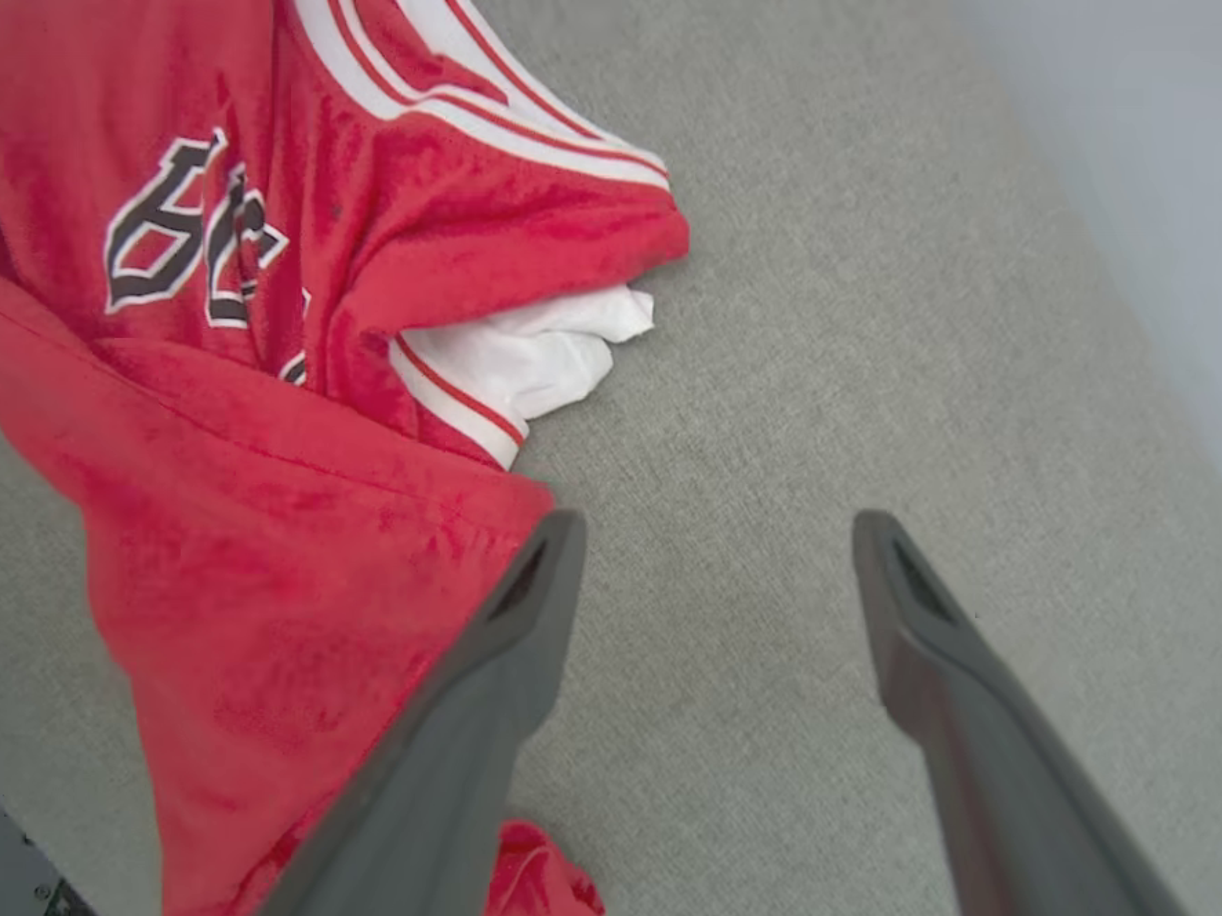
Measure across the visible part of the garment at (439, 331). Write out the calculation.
Real size ≈ 20.9 cm
Edge pixels: (50, 481), (686, 236)
Size in the image = √((686 - 50)² + (481 - 236)²) = 682 px
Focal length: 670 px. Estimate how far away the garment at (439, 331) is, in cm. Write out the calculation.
Distance = focal length × real size / size in the image = 670 × 20.9 / 682 = 20.5 cm
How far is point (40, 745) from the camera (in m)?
0.20
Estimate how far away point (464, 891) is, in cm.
6.6
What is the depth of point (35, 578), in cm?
20.4
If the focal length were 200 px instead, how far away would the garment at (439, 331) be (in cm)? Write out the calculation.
Distance = focal length × real size / size in the image = 200 × 20.9 / 682 = 6.1 cm
